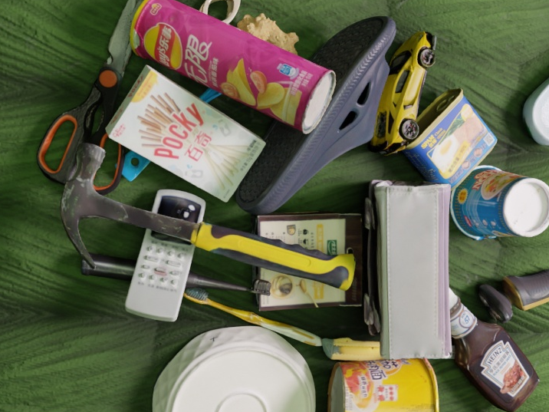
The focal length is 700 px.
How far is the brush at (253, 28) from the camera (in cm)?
79.7
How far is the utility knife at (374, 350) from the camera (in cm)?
91.6
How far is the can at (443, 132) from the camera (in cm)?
87.4
